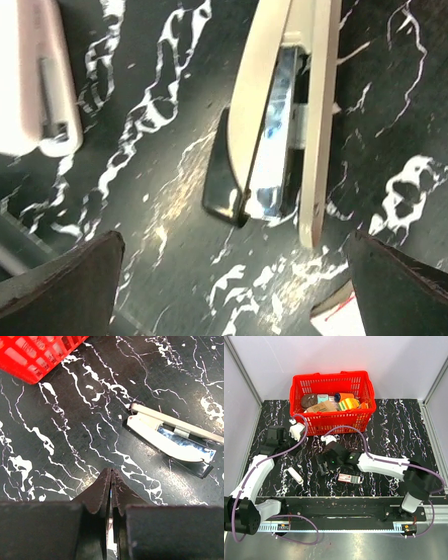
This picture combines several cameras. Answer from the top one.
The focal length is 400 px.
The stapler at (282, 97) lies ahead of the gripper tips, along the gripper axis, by 92 millimeters.
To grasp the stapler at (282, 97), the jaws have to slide right.
